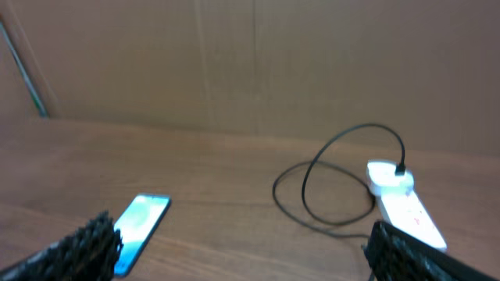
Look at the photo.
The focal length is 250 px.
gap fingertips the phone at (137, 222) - 40.9 centimetres
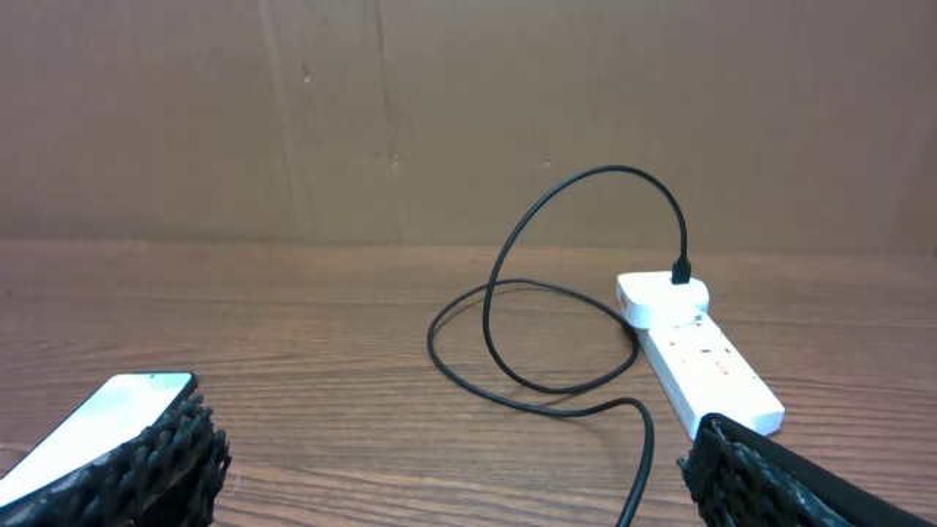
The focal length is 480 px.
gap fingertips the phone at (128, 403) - 38.7 centimetres
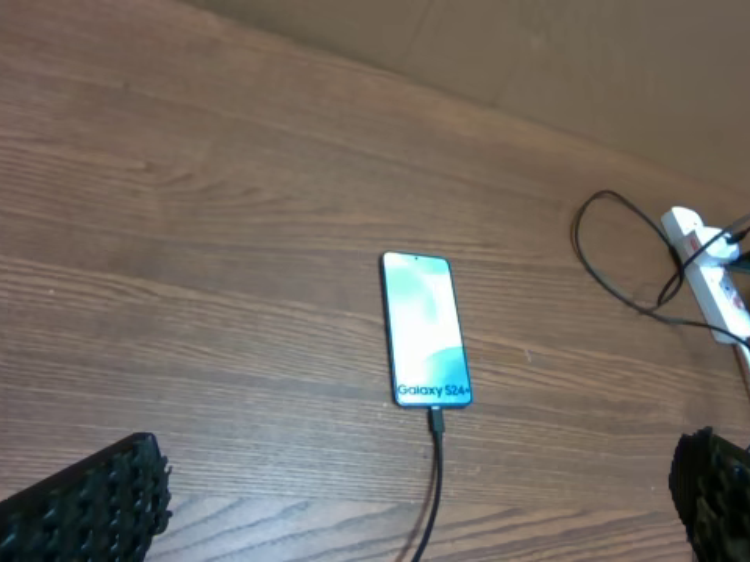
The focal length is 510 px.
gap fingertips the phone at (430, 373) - 36.7 centimetres
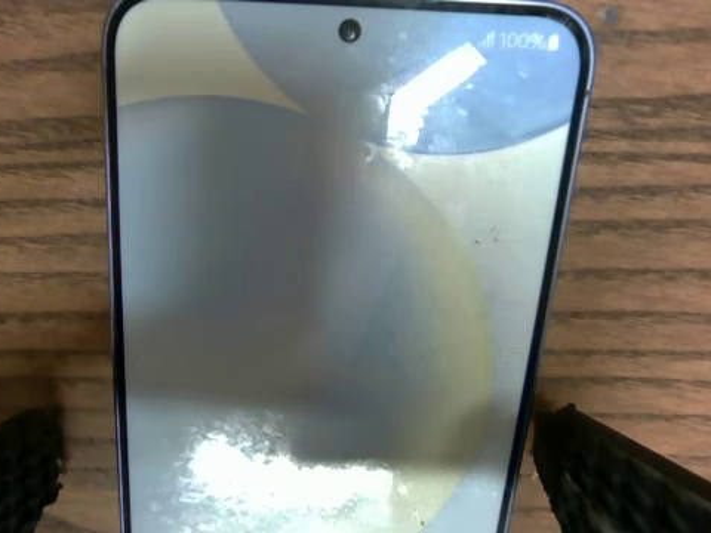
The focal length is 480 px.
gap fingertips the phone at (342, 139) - 5.8 centimetres
